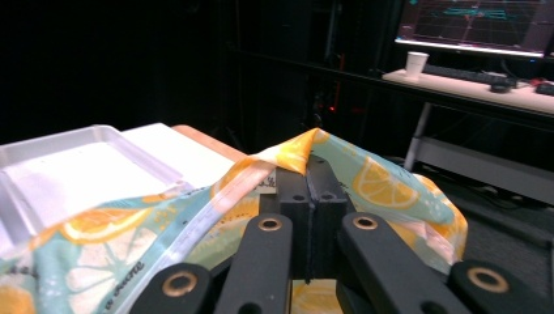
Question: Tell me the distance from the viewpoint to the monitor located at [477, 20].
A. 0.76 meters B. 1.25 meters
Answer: B

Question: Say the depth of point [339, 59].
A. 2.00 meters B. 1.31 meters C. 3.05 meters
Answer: A

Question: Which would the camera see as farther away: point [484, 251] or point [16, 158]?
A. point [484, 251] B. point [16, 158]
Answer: A

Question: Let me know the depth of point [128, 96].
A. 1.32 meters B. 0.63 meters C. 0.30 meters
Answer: A

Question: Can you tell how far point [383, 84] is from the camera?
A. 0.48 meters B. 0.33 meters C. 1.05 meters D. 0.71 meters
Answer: C

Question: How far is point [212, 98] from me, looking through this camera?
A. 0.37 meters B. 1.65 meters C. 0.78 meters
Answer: B

